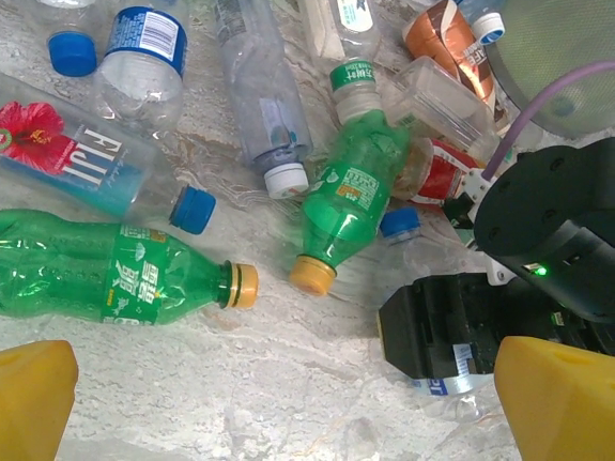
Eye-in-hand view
**Determine the left-right offset of the Fiji bottle at (59, 151) from the fingertips.**
left 13.4 cm

**What distance along the pointing axis separates the jaws from the Fiji bottle at (59, 151)?**
around 16.9 cm

